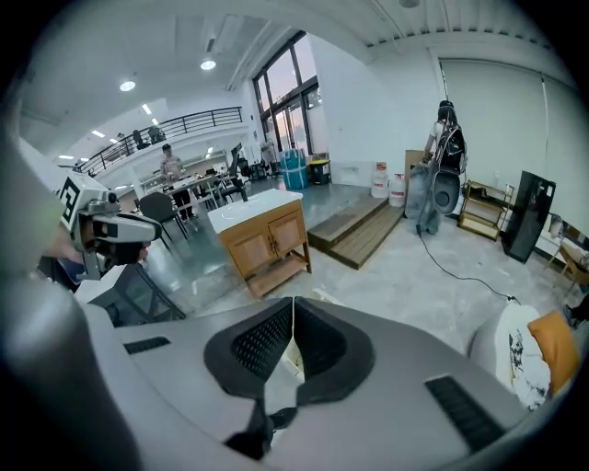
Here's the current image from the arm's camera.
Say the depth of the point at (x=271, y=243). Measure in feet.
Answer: roughly 3.0 feet
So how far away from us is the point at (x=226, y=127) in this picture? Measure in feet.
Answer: roughly 17.0 feet
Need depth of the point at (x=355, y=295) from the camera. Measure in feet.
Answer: roughly 3.4 feet
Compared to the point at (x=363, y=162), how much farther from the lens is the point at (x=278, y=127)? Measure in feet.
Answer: roughly 6.5 feet
